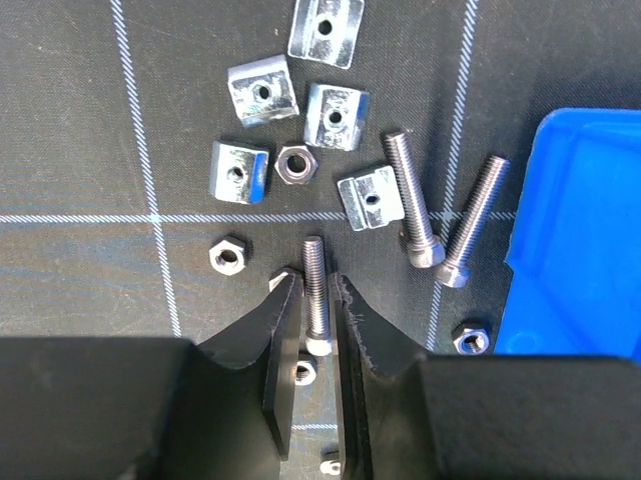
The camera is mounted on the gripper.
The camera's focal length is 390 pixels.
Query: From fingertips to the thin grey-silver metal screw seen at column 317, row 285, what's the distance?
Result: 0.4 cm
